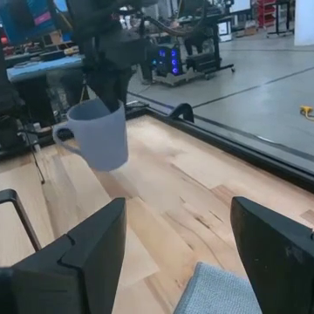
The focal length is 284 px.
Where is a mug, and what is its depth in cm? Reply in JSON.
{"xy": [100, 132], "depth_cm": 42.8}
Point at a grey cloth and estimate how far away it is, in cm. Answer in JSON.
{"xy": [215, 292], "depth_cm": 24.9}
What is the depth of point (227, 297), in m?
0.24
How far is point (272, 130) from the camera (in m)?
2.80
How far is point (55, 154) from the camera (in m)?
0.67
